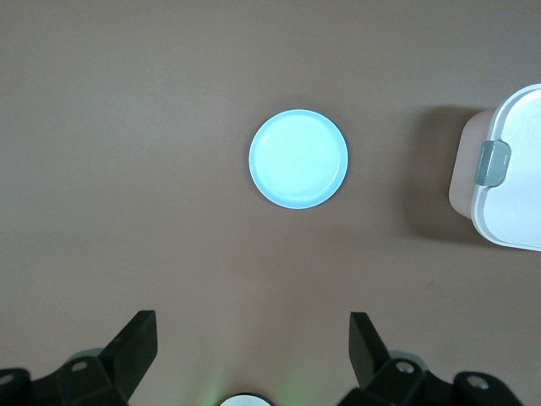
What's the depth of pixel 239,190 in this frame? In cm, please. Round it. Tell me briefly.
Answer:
The estimated depth of pixel 239,190 from the camera is 65 cm.
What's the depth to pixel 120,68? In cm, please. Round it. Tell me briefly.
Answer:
The distance between the lens and pixel 120,68 is 62 cm.
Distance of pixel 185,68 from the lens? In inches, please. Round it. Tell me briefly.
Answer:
The distance from the camera to pixel 185,68 is 24 in.
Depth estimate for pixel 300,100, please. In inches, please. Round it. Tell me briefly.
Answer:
From where the picture was taken, pixel 300,100 is about 24 in away.
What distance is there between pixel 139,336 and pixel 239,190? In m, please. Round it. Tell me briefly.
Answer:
The straight-line distance between pixel 139,336 and pixel 239,190 is 0.53 m.
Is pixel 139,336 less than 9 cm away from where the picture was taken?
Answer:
no
